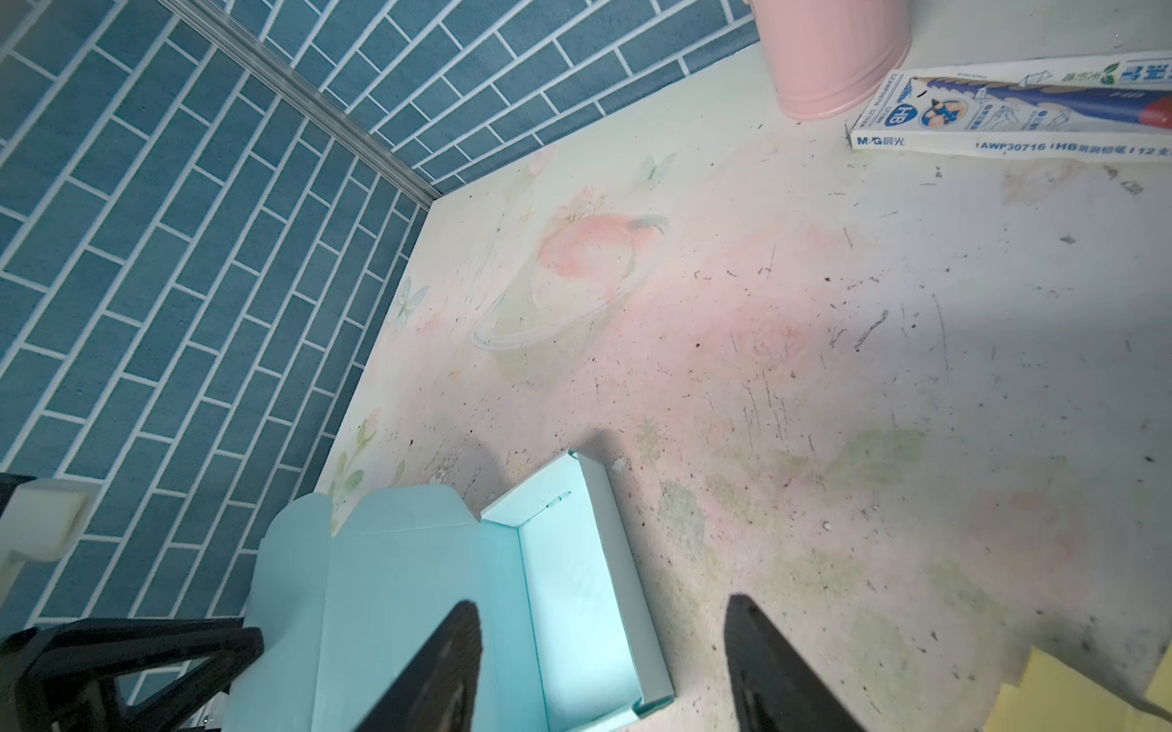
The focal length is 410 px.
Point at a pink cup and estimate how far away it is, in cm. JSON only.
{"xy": [832, 44], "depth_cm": 28.0}
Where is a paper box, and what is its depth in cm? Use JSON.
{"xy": [351, 596], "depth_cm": 25.2}
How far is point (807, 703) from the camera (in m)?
0.064
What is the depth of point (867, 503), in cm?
22.1
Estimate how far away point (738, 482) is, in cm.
26.6
